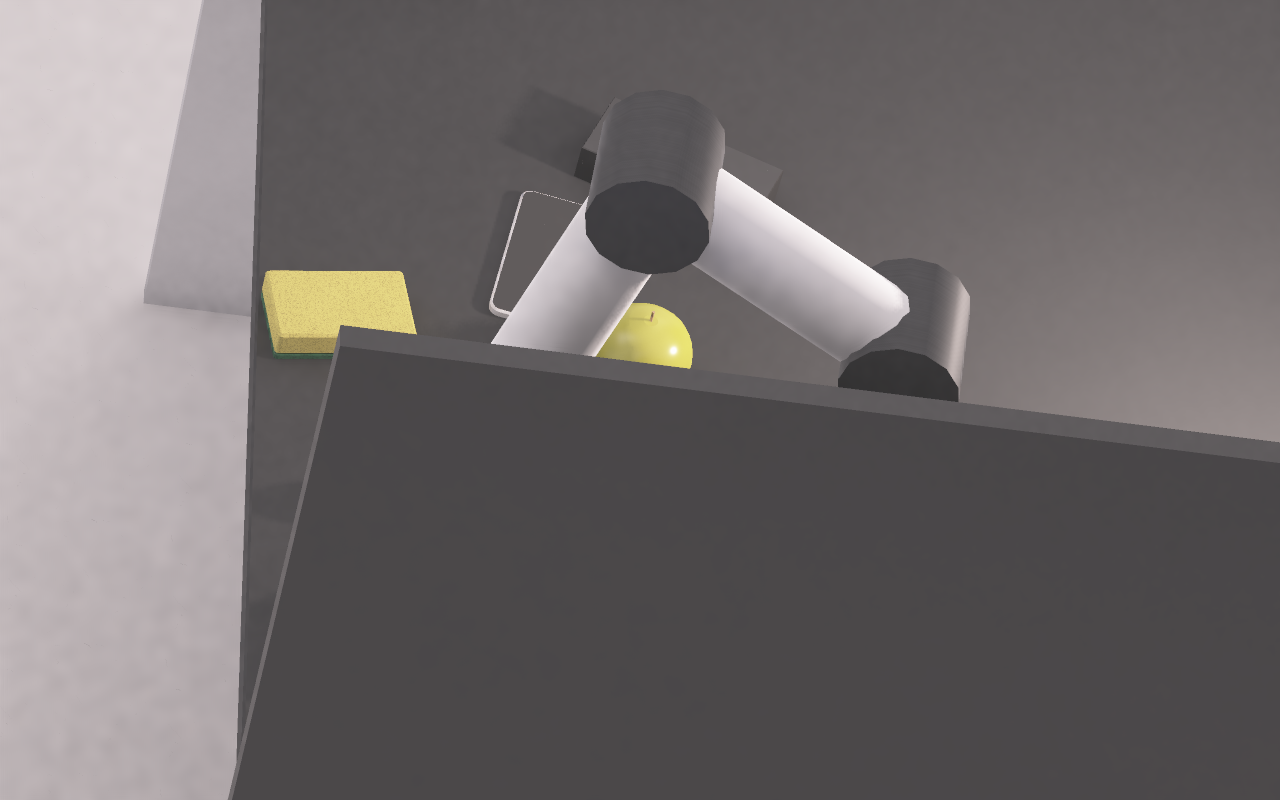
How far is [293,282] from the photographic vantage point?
4.523 metres

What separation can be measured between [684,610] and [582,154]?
2.581 feet

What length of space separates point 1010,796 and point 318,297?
0.744 meters

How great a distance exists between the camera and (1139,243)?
4.802 metres

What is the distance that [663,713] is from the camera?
407.9 centimetres

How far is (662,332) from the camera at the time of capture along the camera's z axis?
450.3 centimetres

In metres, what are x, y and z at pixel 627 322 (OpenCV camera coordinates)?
(-0.010, -0.062, 4.505)

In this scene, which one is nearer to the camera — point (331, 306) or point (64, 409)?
point (331, 306)

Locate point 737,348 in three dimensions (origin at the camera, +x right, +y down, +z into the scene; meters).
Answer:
(0.080, -0.042, 4.615)

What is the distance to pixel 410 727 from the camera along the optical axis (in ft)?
13.398

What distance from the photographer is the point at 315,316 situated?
4502 millimetres

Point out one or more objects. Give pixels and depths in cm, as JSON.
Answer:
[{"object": "sponge", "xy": [328, 304], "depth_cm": 451.4}]

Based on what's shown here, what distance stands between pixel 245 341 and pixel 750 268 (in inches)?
66.81

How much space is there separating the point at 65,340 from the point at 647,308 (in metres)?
1.184

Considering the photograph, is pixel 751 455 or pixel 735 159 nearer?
pixel 751 455

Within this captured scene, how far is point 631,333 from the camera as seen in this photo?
14.760 ft

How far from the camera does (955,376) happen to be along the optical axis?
13.236ft
